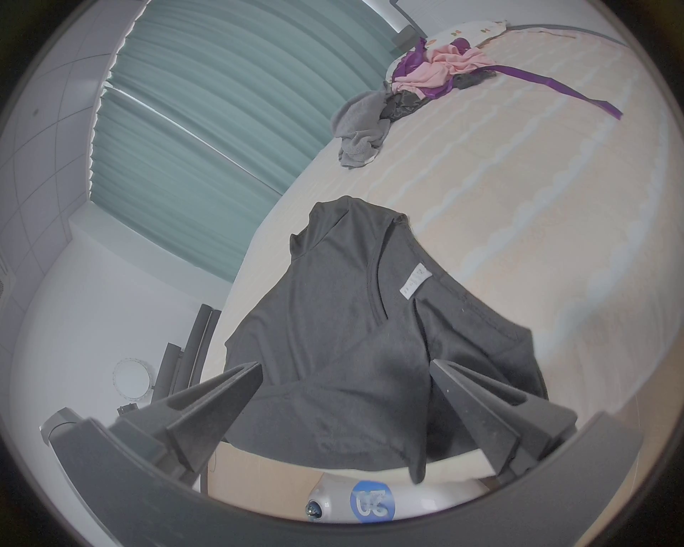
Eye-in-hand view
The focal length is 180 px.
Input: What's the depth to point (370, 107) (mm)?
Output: Estimated at 359mm.
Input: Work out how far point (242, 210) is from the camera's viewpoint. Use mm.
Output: Roughly 1771mm from the viewpoint.
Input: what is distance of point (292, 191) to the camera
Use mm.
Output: Roughly 1005mm from the viewpoint.
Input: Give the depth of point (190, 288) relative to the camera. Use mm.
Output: The camera is 2032mm from point (190, 288).
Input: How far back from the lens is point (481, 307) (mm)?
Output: 109mm, roughly.
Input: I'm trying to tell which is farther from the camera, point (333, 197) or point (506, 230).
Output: Probably point (333, 197).
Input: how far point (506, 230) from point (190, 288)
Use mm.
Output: About 2879mm.
